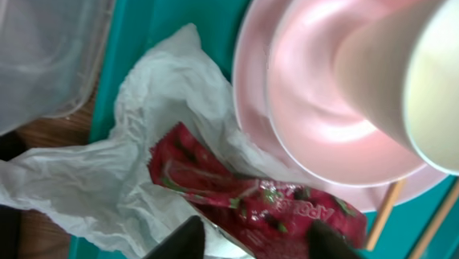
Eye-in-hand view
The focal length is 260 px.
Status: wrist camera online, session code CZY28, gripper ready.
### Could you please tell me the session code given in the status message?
CZY28

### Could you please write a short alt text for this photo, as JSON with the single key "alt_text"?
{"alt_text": "A dark red patterned cloth and crumpled white material beside pink dishes and a pale cup on a teal surface"}

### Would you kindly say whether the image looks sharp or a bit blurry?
A bit blurry.

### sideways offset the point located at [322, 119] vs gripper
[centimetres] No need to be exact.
About 5 cm right, I think.

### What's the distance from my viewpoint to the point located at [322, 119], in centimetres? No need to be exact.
18 cm or so.

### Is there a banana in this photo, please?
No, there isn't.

